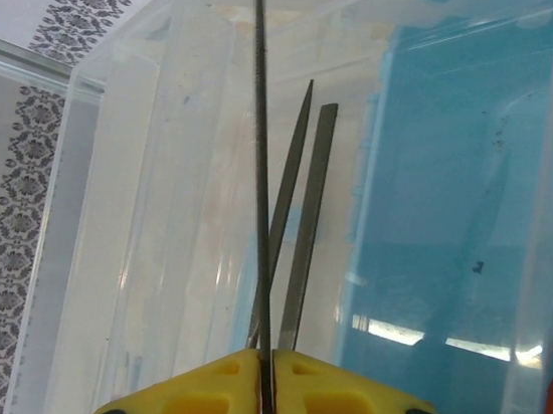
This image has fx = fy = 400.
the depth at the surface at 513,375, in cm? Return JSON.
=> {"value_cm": 14.4}
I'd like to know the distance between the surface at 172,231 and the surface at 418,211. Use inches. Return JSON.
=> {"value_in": 9.2}
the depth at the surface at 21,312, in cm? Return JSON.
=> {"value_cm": 58.8}
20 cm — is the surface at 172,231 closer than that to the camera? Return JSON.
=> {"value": false}
